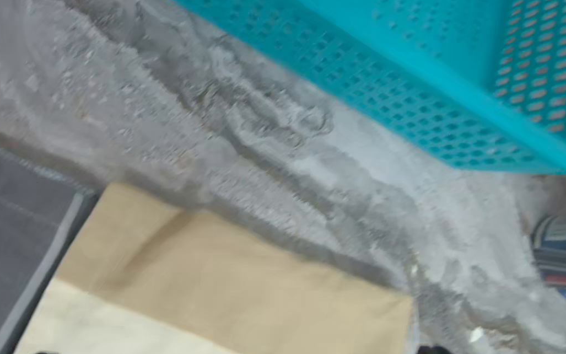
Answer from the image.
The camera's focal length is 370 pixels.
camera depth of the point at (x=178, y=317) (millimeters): 212
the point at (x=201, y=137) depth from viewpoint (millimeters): 241
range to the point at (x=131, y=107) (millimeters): 228
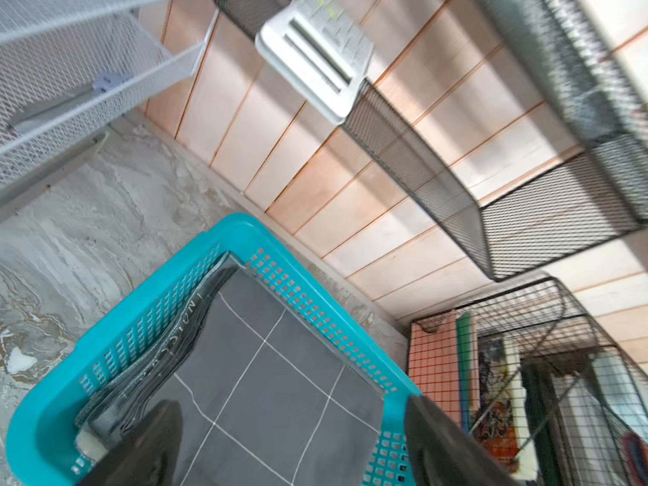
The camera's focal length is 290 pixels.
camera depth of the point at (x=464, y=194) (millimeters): 352
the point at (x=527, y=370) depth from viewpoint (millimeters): 564
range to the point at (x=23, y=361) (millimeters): 231
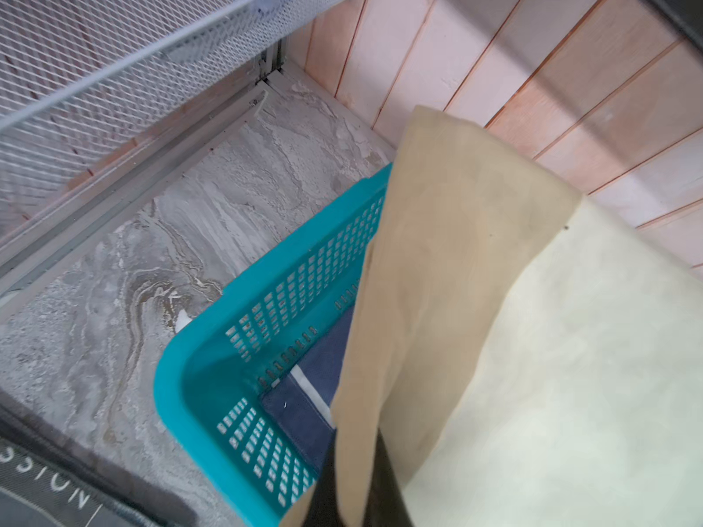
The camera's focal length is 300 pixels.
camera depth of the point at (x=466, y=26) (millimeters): 294
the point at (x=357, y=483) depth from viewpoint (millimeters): 65
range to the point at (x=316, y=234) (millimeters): 213
